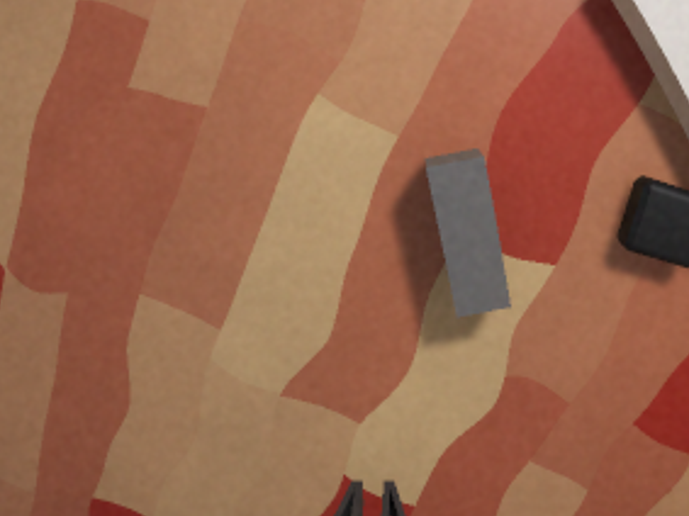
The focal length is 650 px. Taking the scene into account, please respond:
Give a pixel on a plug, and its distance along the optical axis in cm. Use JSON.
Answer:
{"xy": [668, 222], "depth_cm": 26.5}

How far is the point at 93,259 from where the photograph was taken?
32.2 centimetres

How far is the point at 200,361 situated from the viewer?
0.331 metres

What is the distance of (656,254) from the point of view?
0.887 ft

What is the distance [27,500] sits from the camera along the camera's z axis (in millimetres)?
375

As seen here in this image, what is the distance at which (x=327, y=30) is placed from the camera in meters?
0.279

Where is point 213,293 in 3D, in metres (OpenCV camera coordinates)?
(-0.065, 0.017, 0.320)

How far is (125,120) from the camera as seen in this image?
11.80 inches

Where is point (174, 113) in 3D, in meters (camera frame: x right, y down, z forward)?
(-0.080, -0.069, 0.297)

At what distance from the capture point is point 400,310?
312 mm

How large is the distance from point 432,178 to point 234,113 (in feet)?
0.321

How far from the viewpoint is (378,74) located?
282 millimetres

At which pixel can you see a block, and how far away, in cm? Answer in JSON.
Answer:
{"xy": [468, 232], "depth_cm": 26.6}
